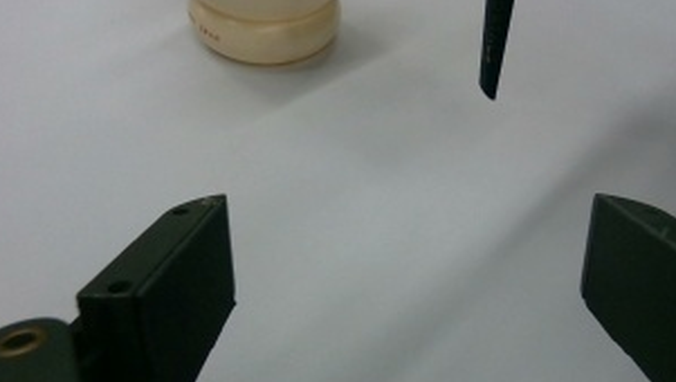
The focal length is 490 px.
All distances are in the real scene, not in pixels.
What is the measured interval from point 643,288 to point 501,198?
194 mm

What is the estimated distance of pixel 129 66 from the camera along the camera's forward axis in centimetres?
32.2

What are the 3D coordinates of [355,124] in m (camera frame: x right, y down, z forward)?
(0.012, -0.041, 0.301)

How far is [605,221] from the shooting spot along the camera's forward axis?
0.092 meters

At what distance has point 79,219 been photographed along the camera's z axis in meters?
0.245

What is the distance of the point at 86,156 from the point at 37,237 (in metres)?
0.053

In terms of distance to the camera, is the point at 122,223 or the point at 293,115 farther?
the point at 293,115

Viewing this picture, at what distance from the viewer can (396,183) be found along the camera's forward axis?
273 millimetres

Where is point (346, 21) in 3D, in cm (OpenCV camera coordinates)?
(0.7, -13.1, 37.5)

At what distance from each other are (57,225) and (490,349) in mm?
211

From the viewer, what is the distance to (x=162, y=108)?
299 mm

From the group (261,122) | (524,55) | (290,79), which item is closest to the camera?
(261,122)

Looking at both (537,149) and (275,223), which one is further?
(537,149)

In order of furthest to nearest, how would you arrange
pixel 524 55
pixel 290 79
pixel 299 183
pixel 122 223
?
pixel 524 55, pixel 290 79, pixel 299 183, pixel 122 223

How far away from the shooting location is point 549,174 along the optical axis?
28.5 cm

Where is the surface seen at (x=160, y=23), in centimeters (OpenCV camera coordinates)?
(-12.6, -12.0, 35.5)

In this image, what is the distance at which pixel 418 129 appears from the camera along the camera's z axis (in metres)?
0.302

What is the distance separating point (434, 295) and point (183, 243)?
0.558 ft

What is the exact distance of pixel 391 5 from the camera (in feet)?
1.293

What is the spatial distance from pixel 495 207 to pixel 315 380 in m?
0.135

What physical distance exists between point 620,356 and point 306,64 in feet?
0.833

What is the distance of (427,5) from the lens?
1.306 ft
